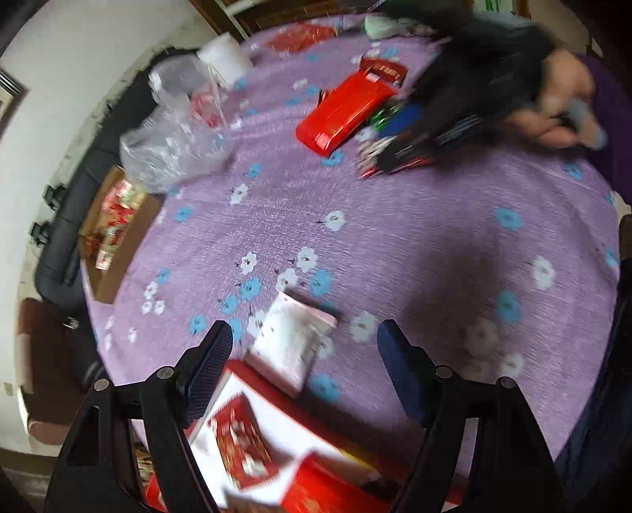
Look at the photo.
The white snack packet seen at x=290, y=343 — depth?
a. 16.3 centimetres
b. 9.0 centimetres
Answer: a
Width of the white snack packet seen at x=290, y=343 please.
a. 4.8 centimetres
b. 16.7 centimetres
c. 8.9 centimetres
d. 31.4 centimetres
Answer: a
how far the purple flowered tablecloth seen at x=415, y=220 from the white snack packet seen at x=290, y=343
a. 13.0 centimetres
b. 5.9 centimetres
Answer: a
